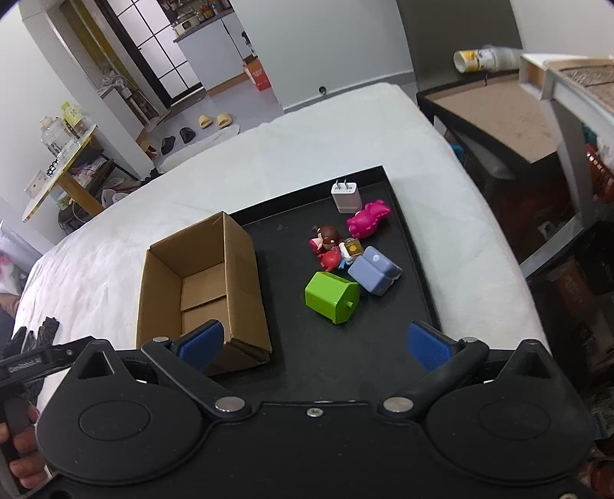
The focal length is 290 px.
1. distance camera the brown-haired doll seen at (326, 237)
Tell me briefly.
14.9 in from the camera.
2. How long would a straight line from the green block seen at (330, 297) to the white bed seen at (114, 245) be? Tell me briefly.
roughly 26.4 in
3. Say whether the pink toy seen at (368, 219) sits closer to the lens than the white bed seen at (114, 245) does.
Yes.
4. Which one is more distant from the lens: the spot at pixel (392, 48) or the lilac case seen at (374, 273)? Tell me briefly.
It would be the spot at pixel (392, 48).
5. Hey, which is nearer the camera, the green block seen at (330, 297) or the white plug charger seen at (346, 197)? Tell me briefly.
the green block
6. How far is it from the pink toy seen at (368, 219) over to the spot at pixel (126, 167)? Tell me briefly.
It's about 74.6 in.
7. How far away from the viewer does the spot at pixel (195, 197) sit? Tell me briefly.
About 23.9 in from the camera.
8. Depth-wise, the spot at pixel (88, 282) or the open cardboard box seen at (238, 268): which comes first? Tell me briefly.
Looks like the open cardboard box seen at (238, 268).
